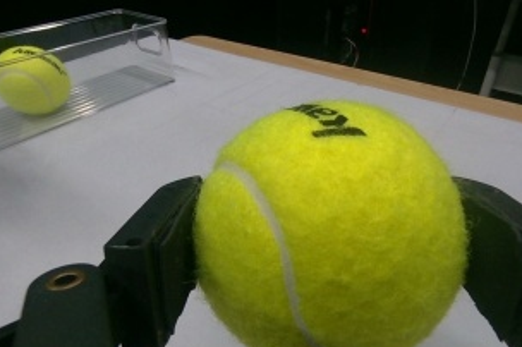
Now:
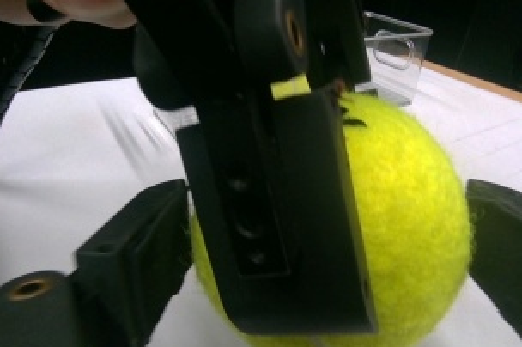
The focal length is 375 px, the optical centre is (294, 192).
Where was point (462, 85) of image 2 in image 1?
[228, 55]
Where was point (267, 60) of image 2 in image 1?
moved
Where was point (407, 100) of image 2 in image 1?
[171, 79]
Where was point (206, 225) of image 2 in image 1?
on the gripper
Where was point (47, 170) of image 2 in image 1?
out of view
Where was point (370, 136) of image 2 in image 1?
moved
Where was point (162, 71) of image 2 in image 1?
out of view
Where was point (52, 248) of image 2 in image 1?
out of view
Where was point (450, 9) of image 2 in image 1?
out of view
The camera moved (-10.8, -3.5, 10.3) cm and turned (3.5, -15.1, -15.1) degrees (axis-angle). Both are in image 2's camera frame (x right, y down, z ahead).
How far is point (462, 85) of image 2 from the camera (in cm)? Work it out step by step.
Same point in image 1: (228, 55)
Lens distortion: small
Corrected for the turn = (228, 55) rotated by (-3.5, 15.1, 15.1) degrees = (361, 81)
Shift in x = 361 − 462 = -101 px
Pixels from centre = 361 − 294 = 67 px
Depth = (focal length × move right − pixels from centre × move ahead) ÷ shift = (375 × (-10.8) − 67 × 10.3) ÷ (-101) = (-4050 − 690.1) ÷ (-101) = -4740.1 ÷ (-101) = 46.9 cm
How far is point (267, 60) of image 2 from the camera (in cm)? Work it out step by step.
Same point in image 1: it moved, so can't triangulate
Estimated depth ≈ 4.0 cm
